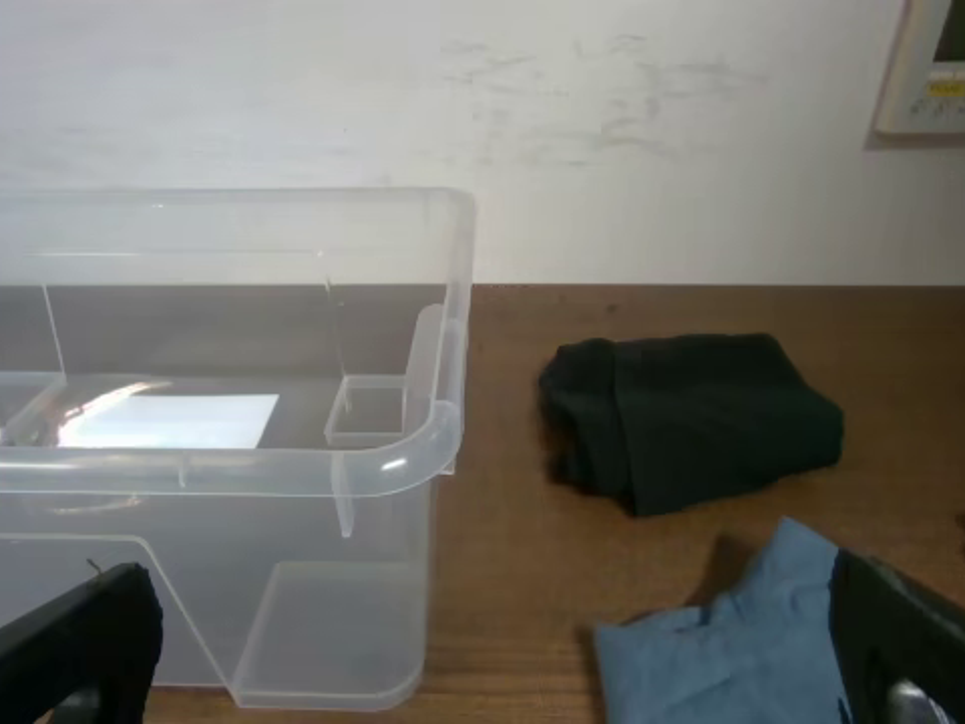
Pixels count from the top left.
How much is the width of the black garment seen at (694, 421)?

16.8 centimeters

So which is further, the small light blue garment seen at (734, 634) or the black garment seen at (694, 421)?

the black garment

